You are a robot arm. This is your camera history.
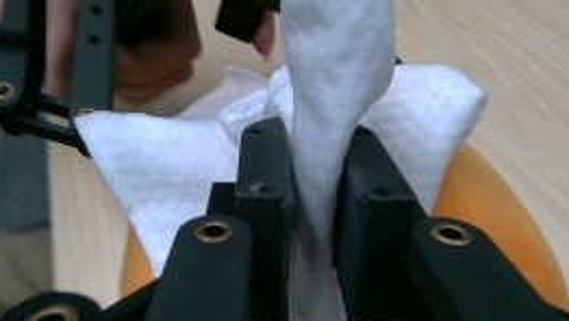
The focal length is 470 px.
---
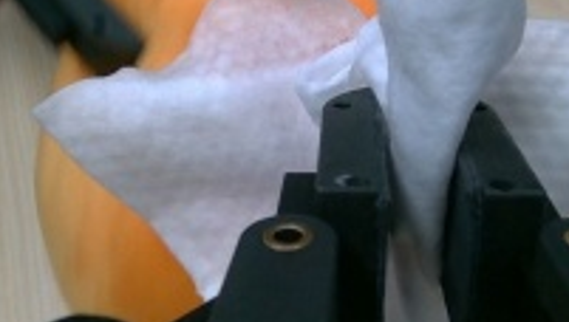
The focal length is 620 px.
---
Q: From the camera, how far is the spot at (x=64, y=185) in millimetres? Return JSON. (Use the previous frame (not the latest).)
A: {"value_mm": 245}
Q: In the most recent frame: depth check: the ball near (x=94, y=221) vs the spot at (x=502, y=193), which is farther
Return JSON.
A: {"value": "ball near (x=94, y=221)"}
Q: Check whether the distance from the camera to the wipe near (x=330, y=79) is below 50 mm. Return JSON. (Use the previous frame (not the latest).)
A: {"value": false}
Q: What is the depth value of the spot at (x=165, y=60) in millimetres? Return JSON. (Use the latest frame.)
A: {"value_mm": 137}
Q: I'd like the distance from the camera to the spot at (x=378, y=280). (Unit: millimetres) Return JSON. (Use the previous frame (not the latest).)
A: {"value_mm": 74}
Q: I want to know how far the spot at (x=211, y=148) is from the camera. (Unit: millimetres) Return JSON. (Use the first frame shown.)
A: {"value_mm": 100}
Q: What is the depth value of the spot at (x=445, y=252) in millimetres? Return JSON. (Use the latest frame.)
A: {"value_mm": 84}
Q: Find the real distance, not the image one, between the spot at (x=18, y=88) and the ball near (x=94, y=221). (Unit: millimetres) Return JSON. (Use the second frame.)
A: {"value_mm": 193}
